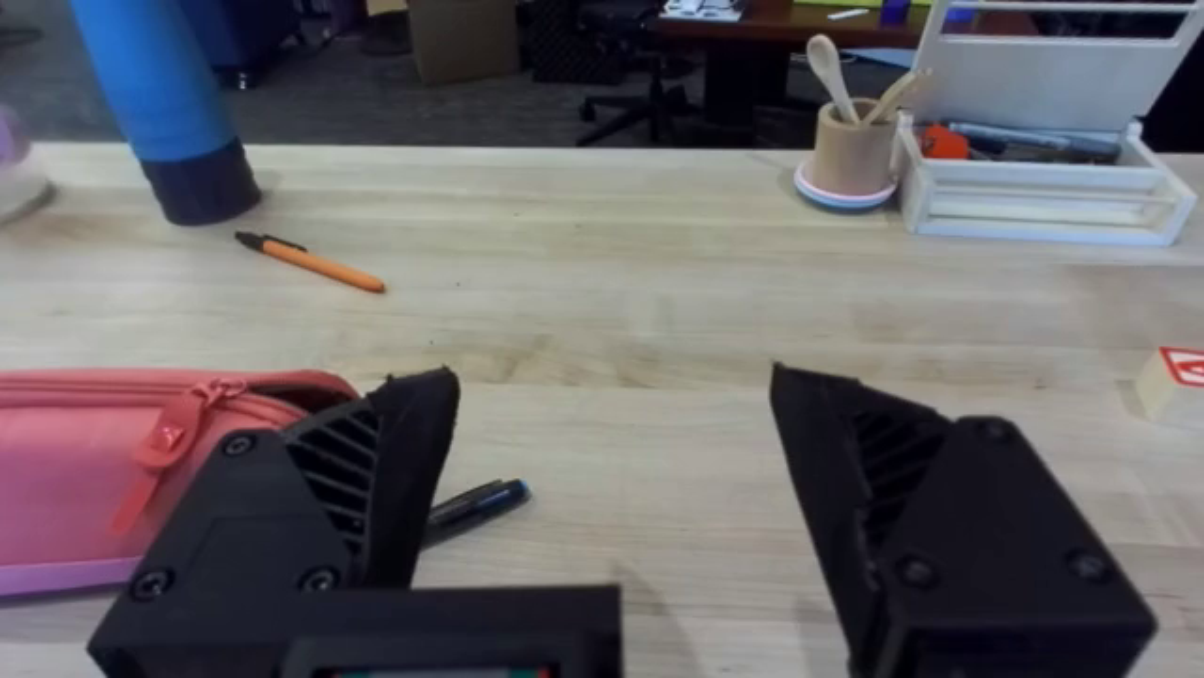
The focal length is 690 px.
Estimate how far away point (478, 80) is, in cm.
332.3
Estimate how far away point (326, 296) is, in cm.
47.4
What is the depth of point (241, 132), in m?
2.908
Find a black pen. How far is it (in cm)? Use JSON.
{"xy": [491, 500], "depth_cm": 33.1}
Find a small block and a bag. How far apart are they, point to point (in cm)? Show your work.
Small block: at (1169, 385), depth ≈ 35.8 cm
Bag: at (110, 432), depth ≈ 27.5 cm
Offset in the image plane ≈ 49.2 cm
Depth offset = 35.8 − 27.5 = 8.3 cm
Straight-line distance = √(offset in the image plane² + depth offset²) = √(49.2² + 8.3²) = 49.9 cm
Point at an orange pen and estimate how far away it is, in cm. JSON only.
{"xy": [277, 247], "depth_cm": 50.6}
